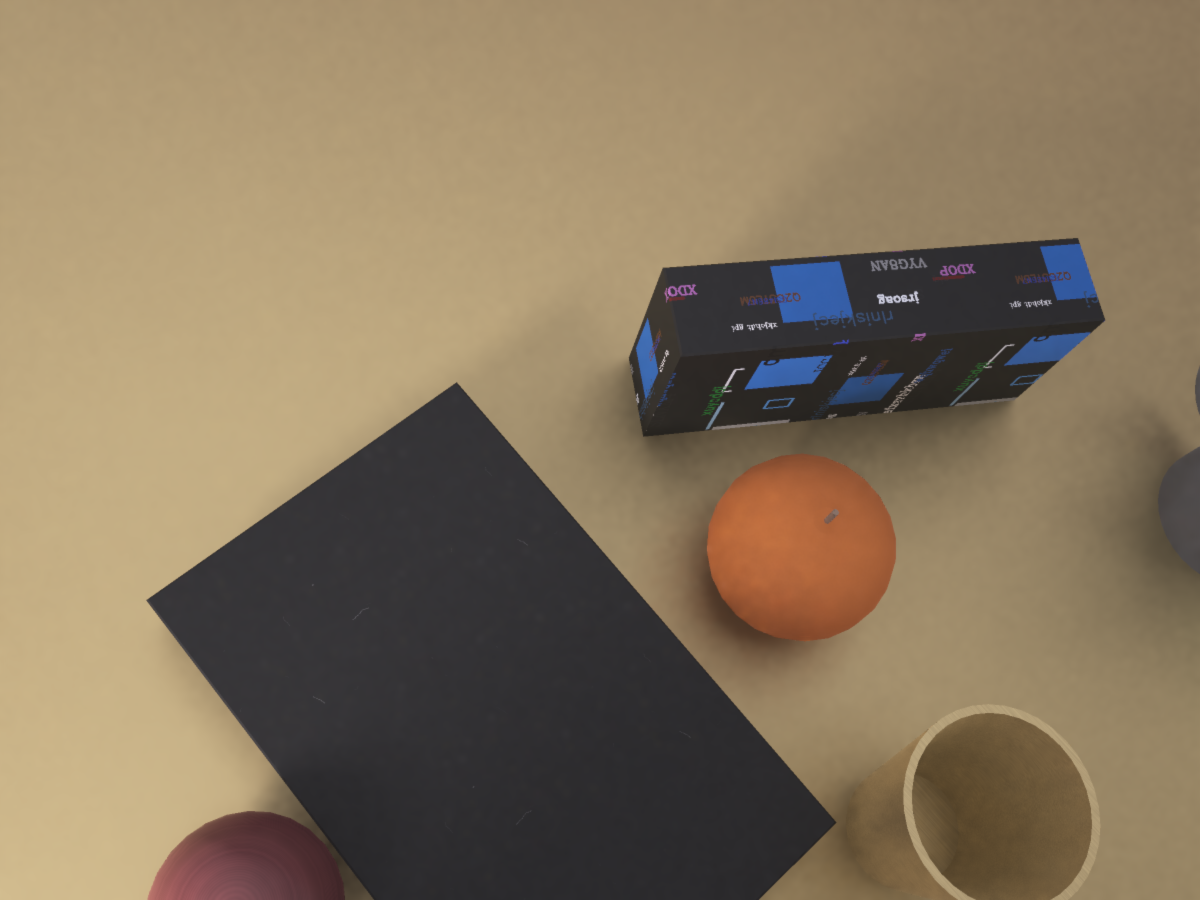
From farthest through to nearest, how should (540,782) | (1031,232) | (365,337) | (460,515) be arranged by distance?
(1031,232) > (365,337) > (460,515) > (540,782)

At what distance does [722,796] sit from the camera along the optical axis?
1.494 ft

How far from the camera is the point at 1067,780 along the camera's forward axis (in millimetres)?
430

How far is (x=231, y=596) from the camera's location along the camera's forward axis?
0.456 metres

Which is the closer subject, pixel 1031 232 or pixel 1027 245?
pixel 1027 245

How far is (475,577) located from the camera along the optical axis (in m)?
0.472

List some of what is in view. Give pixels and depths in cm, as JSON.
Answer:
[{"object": "cup", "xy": [979, 812], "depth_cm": 48.3}]

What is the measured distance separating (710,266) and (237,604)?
0.733 ft

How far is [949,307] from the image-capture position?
0.493m

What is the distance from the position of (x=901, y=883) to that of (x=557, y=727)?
0.139 metres

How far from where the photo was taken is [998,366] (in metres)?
0.533

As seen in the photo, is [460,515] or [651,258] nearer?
[460,515]

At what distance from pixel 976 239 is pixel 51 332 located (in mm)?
436

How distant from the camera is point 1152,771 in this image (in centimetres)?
52.2

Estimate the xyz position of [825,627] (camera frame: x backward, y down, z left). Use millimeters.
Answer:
(-476, 69, -88)

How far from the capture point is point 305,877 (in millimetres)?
407

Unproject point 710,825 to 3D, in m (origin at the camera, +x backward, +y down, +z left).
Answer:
(-0.451, 0.139, -0.041)

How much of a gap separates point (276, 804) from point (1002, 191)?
45.2cm
